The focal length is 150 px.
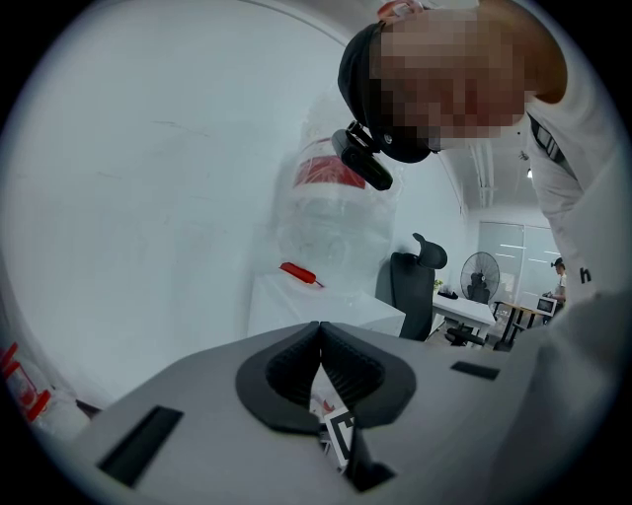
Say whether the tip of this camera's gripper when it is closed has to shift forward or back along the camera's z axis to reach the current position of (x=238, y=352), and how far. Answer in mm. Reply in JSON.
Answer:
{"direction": "back", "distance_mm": 47}

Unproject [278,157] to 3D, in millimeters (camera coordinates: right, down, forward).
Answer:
(-108, -266, 375)

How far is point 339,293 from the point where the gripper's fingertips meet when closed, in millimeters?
186

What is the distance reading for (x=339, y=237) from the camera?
241mm

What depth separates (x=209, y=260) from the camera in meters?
0.321

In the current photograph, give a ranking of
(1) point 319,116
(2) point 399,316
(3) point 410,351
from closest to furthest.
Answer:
(3) point 410,351, (1) point 319,116, (2) point 399,316

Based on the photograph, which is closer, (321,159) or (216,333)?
(321,159)

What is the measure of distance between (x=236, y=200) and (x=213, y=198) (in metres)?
0.056

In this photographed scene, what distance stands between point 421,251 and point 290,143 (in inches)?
28.17

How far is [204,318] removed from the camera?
32.2 centimetres

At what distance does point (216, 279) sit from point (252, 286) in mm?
95

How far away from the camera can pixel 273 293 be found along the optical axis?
0.919 ft

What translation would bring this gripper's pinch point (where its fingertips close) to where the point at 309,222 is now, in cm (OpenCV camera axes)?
(-2.0, -10.1, 13.4)

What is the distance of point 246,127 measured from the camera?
31.3 cm

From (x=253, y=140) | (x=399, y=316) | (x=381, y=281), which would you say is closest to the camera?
(x=399, y=316)

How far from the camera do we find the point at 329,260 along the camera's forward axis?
250 millimetres

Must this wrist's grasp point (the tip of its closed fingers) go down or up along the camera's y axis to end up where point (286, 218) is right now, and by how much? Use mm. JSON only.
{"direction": "up", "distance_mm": 116}

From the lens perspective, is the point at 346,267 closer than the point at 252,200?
Yes

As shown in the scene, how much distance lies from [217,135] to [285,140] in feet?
0.624

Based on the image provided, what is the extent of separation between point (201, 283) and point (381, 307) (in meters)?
0.442

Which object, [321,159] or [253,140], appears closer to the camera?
[321,159]

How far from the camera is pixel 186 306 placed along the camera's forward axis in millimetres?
296

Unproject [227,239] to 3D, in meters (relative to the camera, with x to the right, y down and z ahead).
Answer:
(-0.223, -0.030, 0.339)

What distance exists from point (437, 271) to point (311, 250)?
161.4cm

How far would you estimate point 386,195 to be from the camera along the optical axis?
253 millimetres

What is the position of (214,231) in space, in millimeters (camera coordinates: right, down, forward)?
(-250, -48, 321)

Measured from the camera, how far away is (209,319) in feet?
1.080
